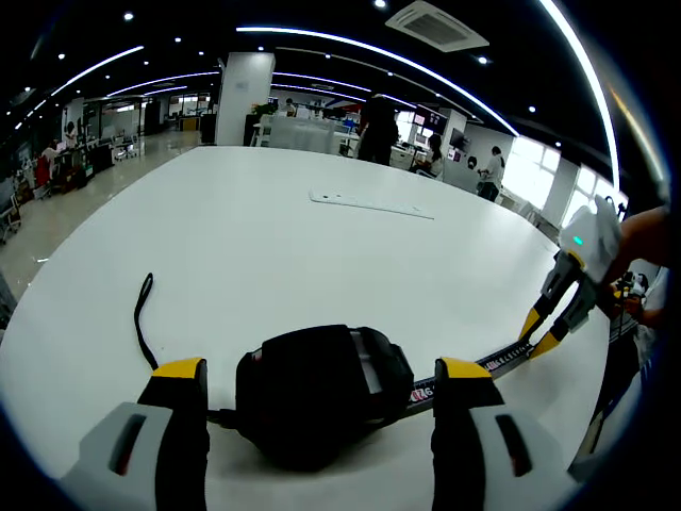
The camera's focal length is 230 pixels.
nearer the camera, the spot at (218, 127) or the spot at (367, 127) ... The spot at (367, 127)
the spot at (266, 312) z-depth ... 188 mm
the spot at (214, 429) depth estimate ... 97 mm
nearer the camera, the spot at (229, 171) or the spot at (243, 276) ... The spot at (243, 276)
depth reading for the spot at (368, 164) ... 947 mm
the spot at (214, 429) to the spot at (229, 171) straight line ... 549 mm
the spot at (368, 164) distance from the spot at (266, 312) ... 926 mm
